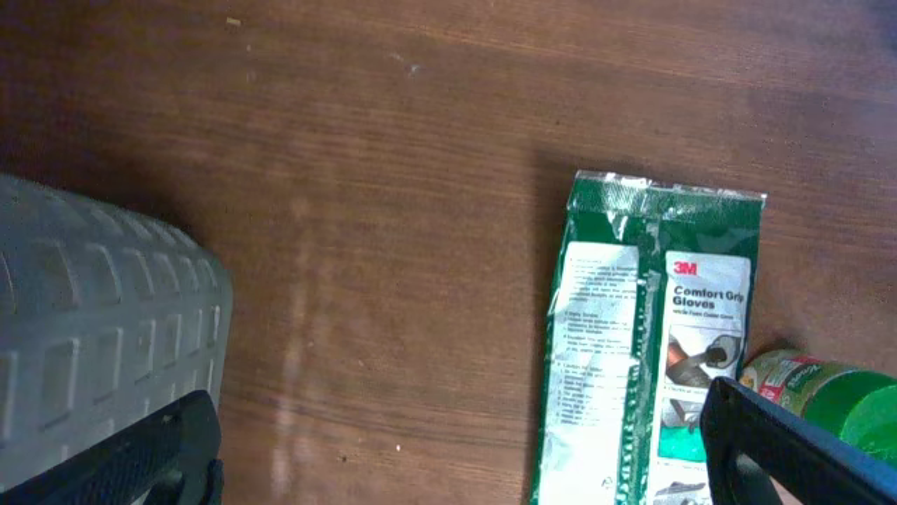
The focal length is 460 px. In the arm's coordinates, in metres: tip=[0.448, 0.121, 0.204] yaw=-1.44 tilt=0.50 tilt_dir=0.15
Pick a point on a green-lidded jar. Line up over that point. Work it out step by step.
Green-lidded jar: pixel (838, 394)
Where the gripper would land: (450, 316)
Error right in the image ≈ 0.201 m
Error up in the image ≈ -0.030 m
Image right, in the arm's axes = (cos(yaw), sin(yaw)) = (cos(-1.44), sin(-1.44)) = (0.130, -0.991)
Image up, in the arm's axes = (-sin(yaw), cos(yaw)) = (0.991, 0.130)
Move = error right × image right + error up × image up = 0.201 × (0.130, -0.991) + (-0.030) × (0.991, 0.130) = (-0.004, -0.203) m
New position = tip + move = (0.448, 0.121) + (-0.004, -0.203) = (0.444, -0.082) m
Length of the move = √((-0.004)² + (-0.203)²) = 0.203 m
Lined up before the move (within 0.02 m)? 0.203 ≥ 0.02, so no
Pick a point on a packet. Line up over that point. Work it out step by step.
Packet: pixel (652, 286)
Where the gripper would land: (450, 316)
Error right in the image ≈ 0.131 m
Error up in the image ≈ 0.022 m
Image right, in the arm's axes = (cos(yaw), sin(yaw)) = (cos(-1.44), sin(-1.44)) = (0.130, -0.991)
Image up, in the arm's axes = (-sin(yaw), cos(yaw)) = (0.991, 0.130)
Move = error right × image right + error up × image up = 0.131 × (0.130, -0.991) + 0.022 × (0.991, 0.130) = (0.039, -0.127) m
New position = tip + move = (0.448, 0.121) + (0.039, -0.127) = (0.487, -0.006) m
Length of the move = √(0.039² + (-0.127)²) = 0.133 m
Lined up before the move (within 0.02 m)? 0.133 ≥ 0.02, so no
